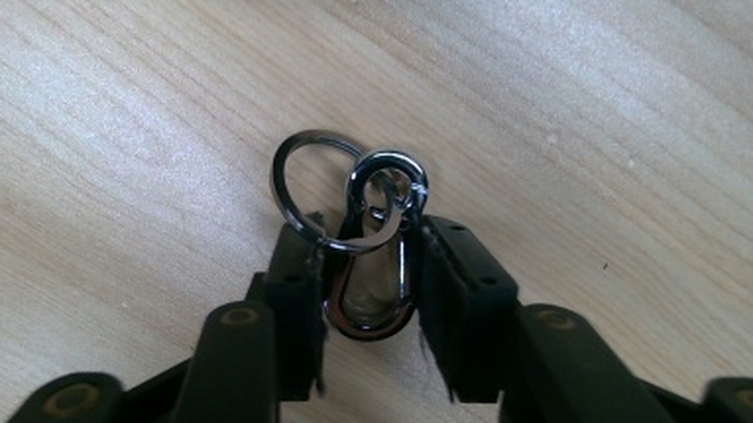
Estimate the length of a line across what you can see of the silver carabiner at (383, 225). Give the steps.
Actual size ≈ 4.1 cm
Endpoints: (364, 338), (397, 152)
Size in pixels = √((397 − 364)² + (338 − 152)²) = 189 px
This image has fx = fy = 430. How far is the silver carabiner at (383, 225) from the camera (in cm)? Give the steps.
Depth = focal length × actual size / size in pixels = 430 × 4.1 / 189 = 9.3 cm
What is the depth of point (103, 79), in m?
0.095
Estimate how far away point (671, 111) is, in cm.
9.6
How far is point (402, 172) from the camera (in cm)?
8.4
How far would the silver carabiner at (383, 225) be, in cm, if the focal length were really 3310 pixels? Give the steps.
Depth = focal length × actual size / size in pixels = 3310 × 4.1 / 189 = 71.8 cm
